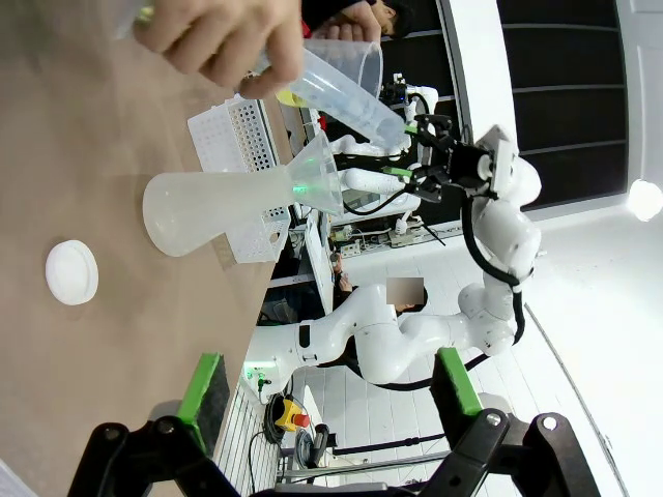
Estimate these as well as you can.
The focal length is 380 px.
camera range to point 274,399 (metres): 0.98
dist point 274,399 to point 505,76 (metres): 4.30
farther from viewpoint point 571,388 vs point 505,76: point 505,76
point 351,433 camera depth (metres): 2.89
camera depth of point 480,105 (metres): 3.91
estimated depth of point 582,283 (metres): 3.50
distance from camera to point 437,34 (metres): 3.71
